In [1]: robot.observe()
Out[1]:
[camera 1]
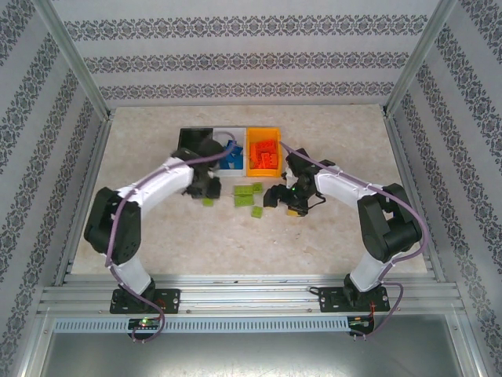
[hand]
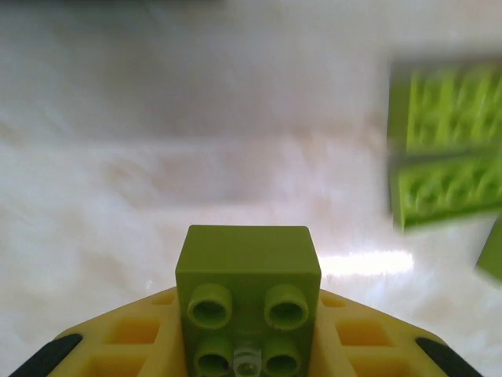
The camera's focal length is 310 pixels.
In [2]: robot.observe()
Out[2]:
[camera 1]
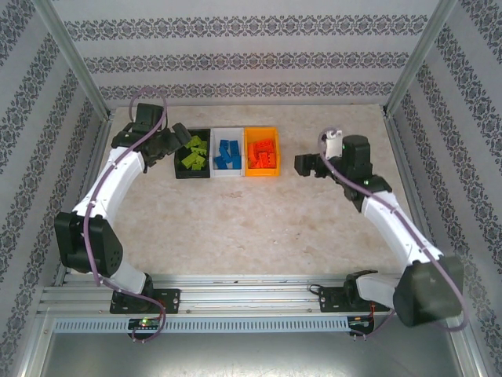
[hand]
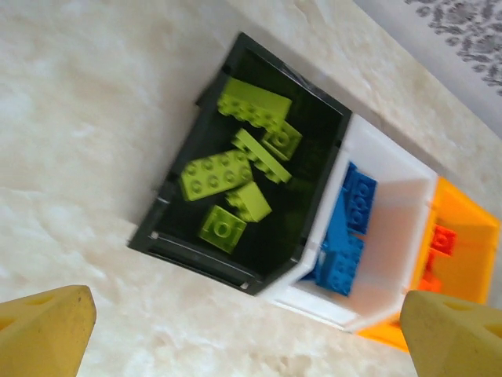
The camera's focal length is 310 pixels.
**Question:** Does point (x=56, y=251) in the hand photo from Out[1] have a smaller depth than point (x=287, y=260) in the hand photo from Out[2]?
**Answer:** Yep

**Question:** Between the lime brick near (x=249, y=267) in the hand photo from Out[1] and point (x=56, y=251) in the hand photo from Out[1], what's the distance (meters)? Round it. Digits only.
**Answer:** 0.15

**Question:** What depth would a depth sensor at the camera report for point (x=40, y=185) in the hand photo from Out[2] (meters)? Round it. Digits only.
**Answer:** 0.24

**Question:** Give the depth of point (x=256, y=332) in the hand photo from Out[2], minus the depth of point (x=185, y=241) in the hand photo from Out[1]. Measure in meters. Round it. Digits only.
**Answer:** 0.23

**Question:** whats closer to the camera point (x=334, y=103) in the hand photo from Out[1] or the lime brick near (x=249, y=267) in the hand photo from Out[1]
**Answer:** lime brick near (x=249, y=267) in the hand photo from Out[1]

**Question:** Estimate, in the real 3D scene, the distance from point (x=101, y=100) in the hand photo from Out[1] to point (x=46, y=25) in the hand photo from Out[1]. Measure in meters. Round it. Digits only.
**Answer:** 0.04

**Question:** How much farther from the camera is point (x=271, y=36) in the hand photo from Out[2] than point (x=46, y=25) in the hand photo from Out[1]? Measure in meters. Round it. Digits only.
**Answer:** 0.19

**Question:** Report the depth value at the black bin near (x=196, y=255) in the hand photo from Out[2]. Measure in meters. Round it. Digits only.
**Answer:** 0.25

